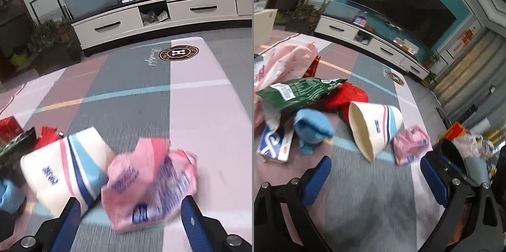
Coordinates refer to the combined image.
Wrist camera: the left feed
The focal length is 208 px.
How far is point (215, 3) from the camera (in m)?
1.309
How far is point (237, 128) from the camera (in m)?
0.213
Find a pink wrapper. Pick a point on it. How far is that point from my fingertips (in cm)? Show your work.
Where the fingertips would meet: at (135, 205), depth: about 12.9 cm
Pink wrapper: at (149, 189), depth: about 14.6 cm
Forward = object depth - fingertip depth = 14.6 - 12.9 = 1.7 cm
Right of the fingertips: about 1.0 cm
Down from the fingertips: about -0.7 cm
Total distance = sqrt(forward^2 + right^2 + down^2) = sqrt(1.7^2 + 1.0^2 + (-0.7)^2) = 2.1 cm
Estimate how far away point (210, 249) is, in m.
0.073
